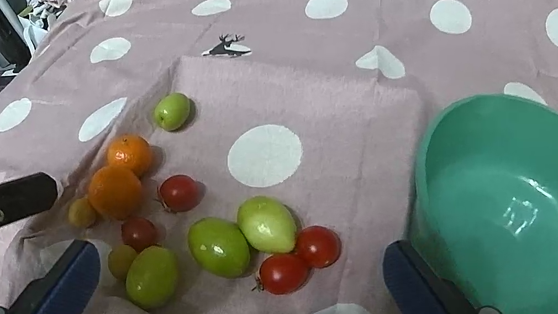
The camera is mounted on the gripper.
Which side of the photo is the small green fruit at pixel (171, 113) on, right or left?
left
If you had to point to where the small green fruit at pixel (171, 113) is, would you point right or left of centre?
left
